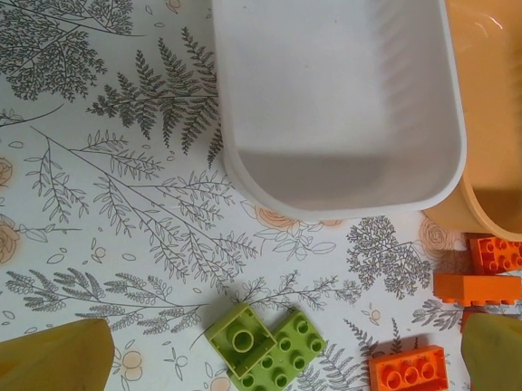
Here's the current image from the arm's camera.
> If I poke the left side of the lime green brick at x=300, y=343, as seen in the image, does it move closer to the orange brick at x=410, y=375?
Yes.
> Sweeping the lime green brick at x=300, y=343 away from the orange brick at x=410, y=375 means moving it which way in the image, left or right?
Left.
